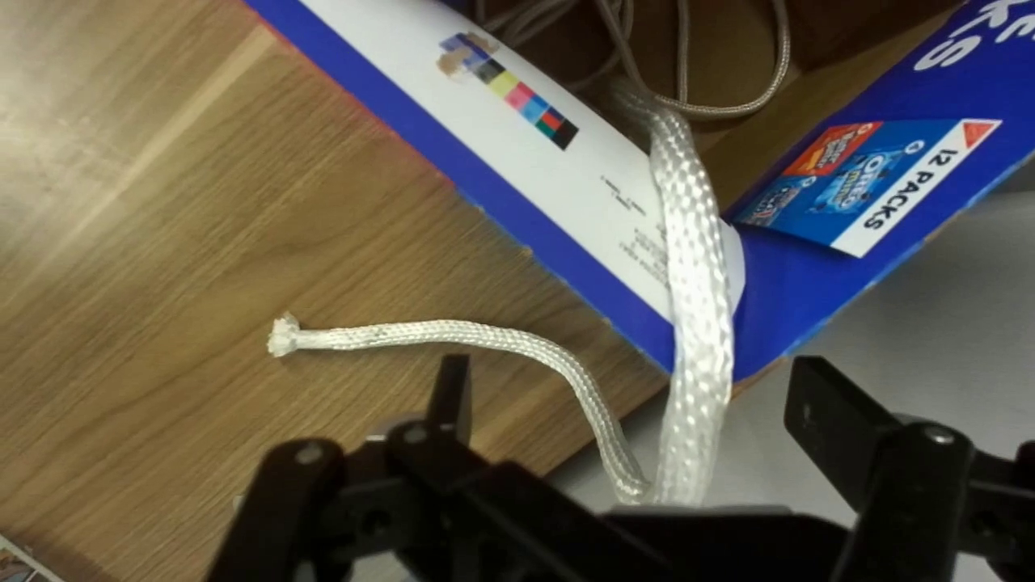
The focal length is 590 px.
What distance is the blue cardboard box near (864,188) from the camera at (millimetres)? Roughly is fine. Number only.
157

